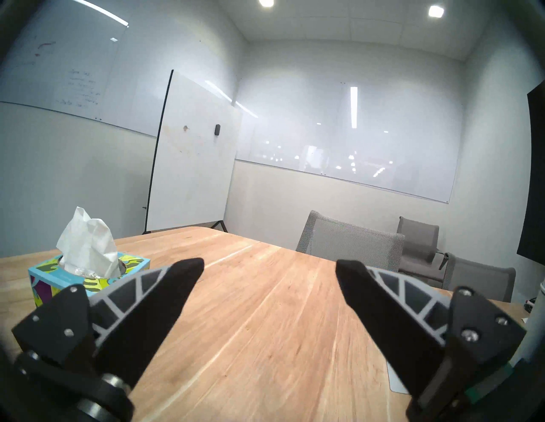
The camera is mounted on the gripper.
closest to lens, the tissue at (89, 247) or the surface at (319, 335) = the tissue at (89, 247)
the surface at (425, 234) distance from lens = 2.09 meters
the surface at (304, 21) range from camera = 2.23 meters
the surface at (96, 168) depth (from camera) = 1.52 meters
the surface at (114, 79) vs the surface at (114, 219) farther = the surface at (114, 219)
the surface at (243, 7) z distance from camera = 2.15 meters
